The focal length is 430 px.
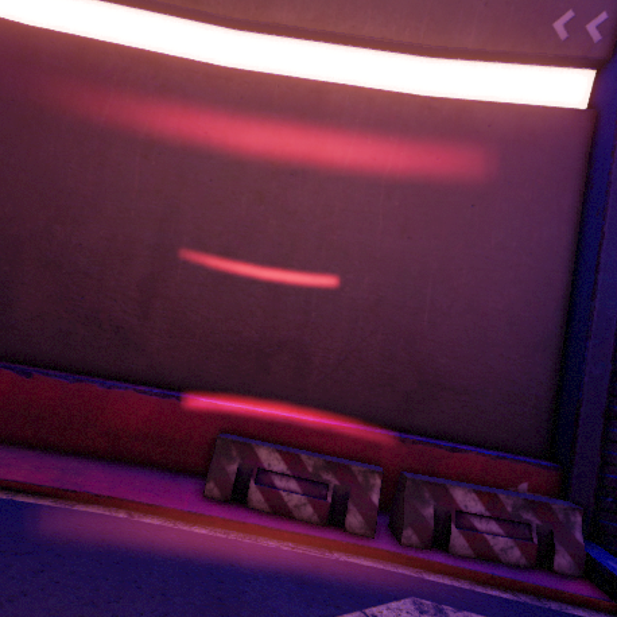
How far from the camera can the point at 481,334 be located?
26.4 feet

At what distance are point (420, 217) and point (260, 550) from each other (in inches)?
248

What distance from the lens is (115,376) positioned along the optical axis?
764 centimetres

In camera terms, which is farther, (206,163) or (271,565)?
(206,163)

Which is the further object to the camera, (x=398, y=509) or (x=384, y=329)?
(x=384, y=329)

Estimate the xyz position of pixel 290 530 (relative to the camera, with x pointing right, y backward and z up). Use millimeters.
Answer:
(-255, -5510, -2923)

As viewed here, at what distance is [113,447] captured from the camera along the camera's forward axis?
6976mm

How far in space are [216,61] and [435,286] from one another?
629cm

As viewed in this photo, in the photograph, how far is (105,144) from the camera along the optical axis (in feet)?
26.5

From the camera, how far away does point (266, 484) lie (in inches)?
239

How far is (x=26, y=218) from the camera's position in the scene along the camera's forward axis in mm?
7706

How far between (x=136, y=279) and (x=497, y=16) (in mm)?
8027

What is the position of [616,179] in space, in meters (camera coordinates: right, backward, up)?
(4.89, -7.52, 2.03)

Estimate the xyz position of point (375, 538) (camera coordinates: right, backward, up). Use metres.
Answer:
(0.89, -5.84, -3.16)

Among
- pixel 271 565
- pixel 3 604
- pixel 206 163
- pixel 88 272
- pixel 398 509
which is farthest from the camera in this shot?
pixel 206 163

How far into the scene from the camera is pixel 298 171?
8.40 m

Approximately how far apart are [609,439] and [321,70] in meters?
8.40

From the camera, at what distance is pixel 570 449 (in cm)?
703

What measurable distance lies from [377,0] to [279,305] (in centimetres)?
580

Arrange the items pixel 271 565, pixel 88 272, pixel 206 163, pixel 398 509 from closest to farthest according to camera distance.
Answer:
pixel 271 565
pixel 398 509
pixel 88 272
pixel 206 163

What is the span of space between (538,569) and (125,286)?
7865 millimetres

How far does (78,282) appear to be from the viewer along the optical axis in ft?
25.3

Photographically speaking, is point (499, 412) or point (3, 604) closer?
point (3, 604)
